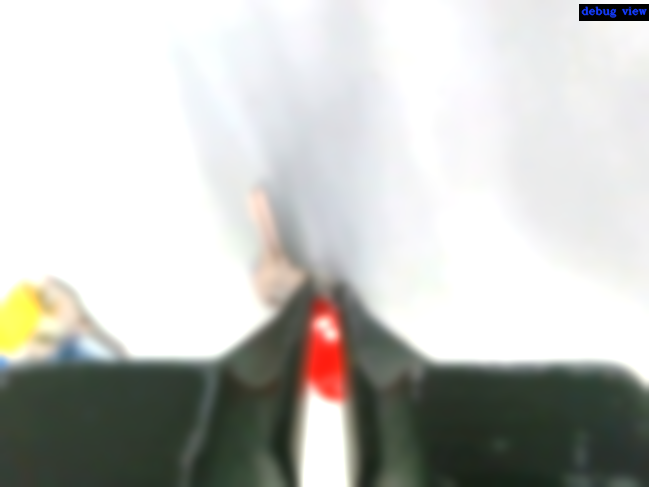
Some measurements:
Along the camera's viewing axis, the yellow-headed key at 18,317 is 19.7 cm out.
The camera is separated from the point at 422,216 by 13.5 cm.
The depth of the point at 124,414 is 3.2 cm.
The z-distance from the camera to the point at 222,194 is 15.0 cm.
